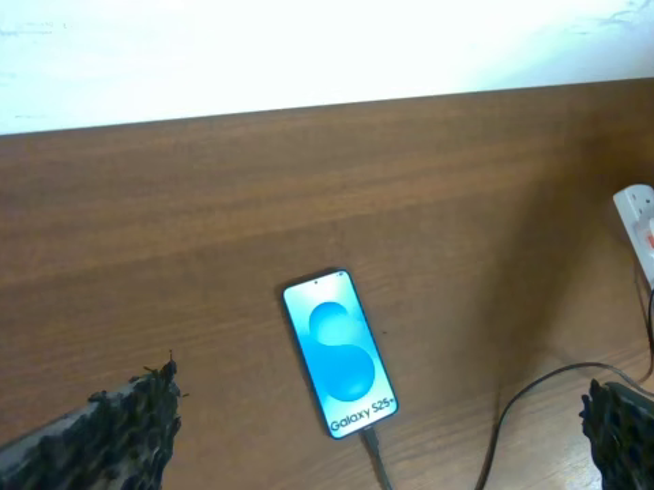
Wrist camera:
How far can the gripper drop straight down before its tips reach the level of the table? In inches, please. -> The tips are 14in up.
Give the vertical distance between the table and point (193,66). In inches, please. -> It's 3in up.
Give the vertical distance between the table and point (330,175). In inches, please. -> Its height is 0in.
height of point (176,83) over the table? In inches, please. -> Its height is 2in.
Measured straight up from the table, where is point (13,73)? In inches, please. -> Its height is 3in.
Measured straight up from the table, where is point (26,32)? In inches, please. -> Its height is 5in.
